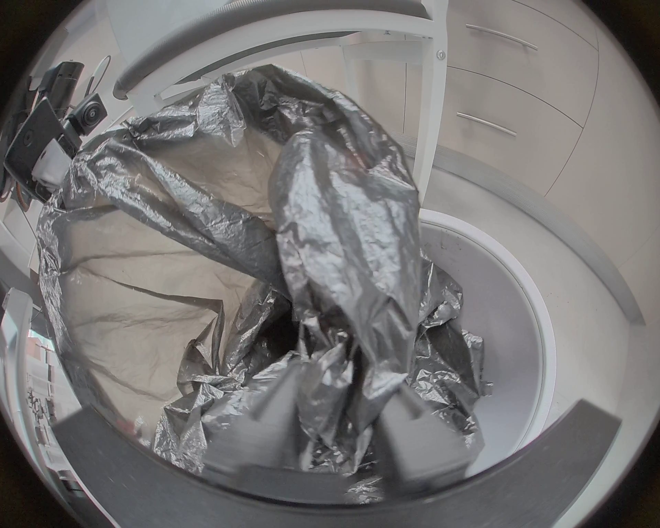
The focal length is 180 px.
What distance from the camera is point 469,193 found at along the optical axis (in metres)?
0.438

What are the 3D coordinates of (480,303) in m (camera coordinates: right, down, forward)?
(0.141, 0.037, 0.134)

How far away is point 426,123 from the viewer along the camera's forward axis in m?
0.213

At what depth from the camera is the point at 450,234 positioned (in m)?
0.123

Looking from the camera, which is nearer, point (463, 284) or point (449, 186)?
point (463, 284)

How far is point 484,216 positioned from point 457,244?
1.439 feet

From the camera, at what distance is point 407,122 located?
0.415 m

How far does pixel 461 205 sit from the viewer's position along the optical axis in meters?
0.420

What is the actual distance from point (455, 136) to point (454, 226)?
459mm

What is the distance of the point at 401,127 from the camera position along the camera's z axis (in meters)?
0.440

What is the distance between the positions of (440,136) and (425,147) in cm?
25.6

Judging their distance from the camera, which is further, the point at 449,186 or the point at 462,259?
the point at 449,186

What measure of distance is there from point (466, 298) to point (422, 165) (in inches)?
9.91

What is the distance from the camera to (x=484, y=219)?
386 mm

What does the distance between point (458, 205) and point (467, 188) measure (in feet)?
0.348

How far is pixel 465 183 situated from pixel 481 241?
21.06 inches

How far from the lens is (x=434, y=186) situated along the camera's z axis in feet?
1.543

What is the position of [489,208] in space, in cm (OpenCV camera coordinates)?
(46.9, -16.4, 40.0)

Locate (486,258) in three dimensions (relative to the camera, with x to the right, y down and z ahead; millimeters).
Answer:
(122, -4, 111)

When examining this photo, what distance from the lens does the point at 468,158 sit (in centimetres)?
38.2
